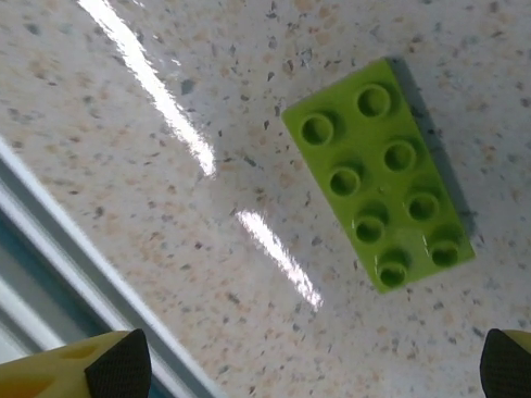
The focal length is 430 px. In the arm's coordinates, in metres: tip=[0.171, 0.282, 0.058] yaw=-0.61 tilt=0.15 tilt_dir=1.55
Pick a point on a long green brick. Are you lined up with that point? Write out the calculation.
Long green brick: at (381, 189)
Going straight down, the gripper lands at: (326, 250)
Offset right in the image ≈ 0.016 m
Offset up in the image ≈ 0.024 m
Image right, in the arm's axes = (cos(yaw), sin(yaw)) = (cos(-0.61), sin(-0.61)) = (0.820, -0.573)
Image up, in the arm's axes = (-sin(yaw), cos(yaw)) = (0.573, 0.820)
Move = offset right × image right + offset up × image up = 0.016 × (0.820, -0.573) + 0.024 × (0.573, 0.820) = (0.027, 0.011) m
Target = tip + move = (0.171, 0.282) + (0.027, 0.011) = (0.198, 0.293) m
Length of the move = √(0.027² + 0.011²) = 0.029 m
Lined up (within 0.02 m)? 0.029 ≥ 0.02, so no
